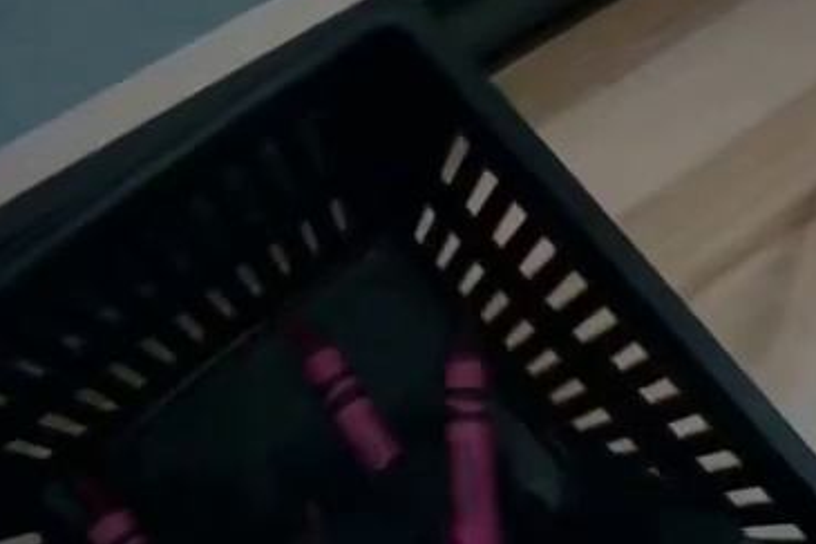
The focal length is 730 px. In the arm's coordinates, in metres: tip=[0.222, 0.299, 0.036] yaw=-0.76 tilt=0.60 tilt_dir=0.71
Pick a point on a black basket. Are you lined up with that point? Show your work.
Black basket: at (367, 204)
Where the gripper would land if lowered straight down: (489, 488)
Offset right in the picture ≈ -0.024 m
Offset up in the picture ≈ 0.052 m
Picture right, in the arm's axes = (cos(yaw), sin(yaw)) = (cos(-0.76), sin(-0.76)) = (0.725, -0.689)
Picture up, in the arm's axes = (-sin(yaw), cos(yaw)) = (0.689, 0.725)
Move = offset right × picture right + offset up × picture up = -0.024 × (0.725, -0.689) + 0.052 × (0.689, 0.725) = (0.018, 0.054) m
Goal = tip + move = (0.222, 0.299) + (0.018, 0.054) = (0.240, 0.353) m
Distance to move = √(0.018² + 0.054²) = 0.057 m
Lined up (within 0.02 m)? 0.057 ≥ 0.02, so no
